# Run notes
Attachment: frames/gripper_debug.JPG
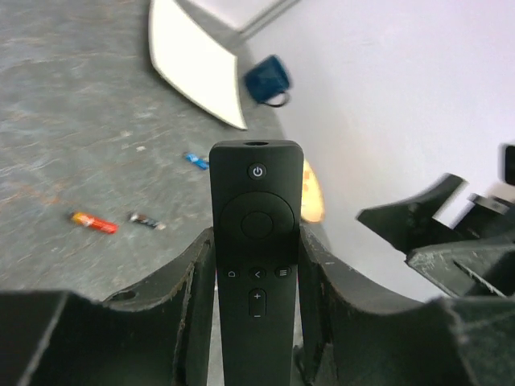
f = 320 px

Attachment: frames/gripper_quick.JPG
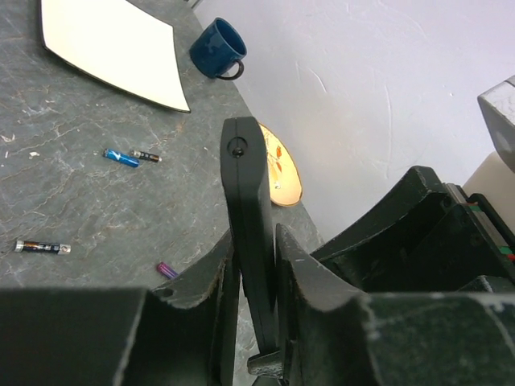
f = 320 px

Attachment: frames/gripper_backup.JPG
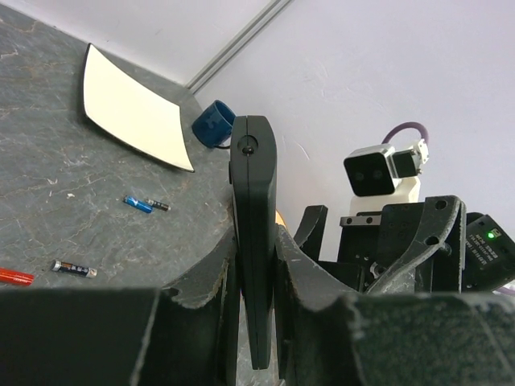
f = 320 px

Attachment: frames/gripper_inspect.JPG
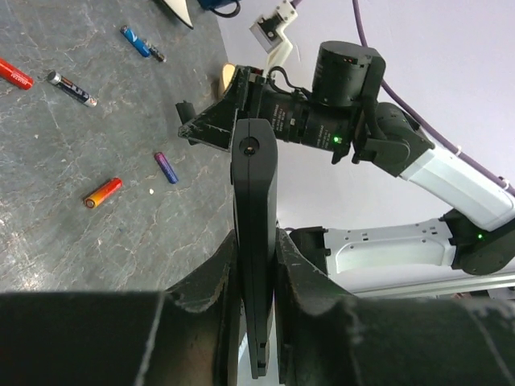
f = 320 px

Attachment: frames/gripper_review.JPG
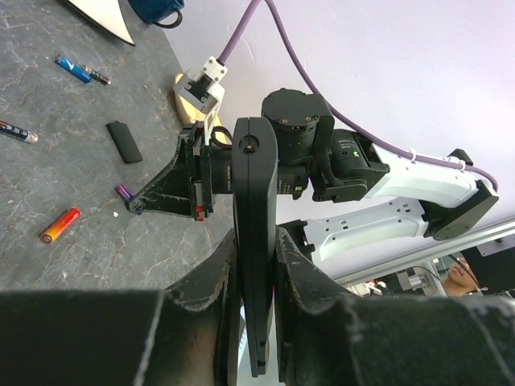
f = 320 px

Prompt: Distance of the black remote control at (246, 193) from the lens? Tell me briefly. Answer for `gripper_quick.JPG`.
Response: Roughly 3.4 in from the viewpoint.

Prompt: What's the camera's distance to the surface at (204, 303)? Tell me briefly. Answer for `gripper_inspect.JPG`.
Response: Its depth is about 2.5 in.

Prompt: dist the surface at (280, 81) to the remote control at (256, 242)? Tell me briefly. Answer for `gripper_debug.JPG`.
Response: Roughly 24.8 in in a straight line.

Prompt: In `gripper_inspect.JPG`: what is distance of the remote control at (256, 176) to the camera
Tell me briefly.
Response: It's roughly 3.5 in from the lens.

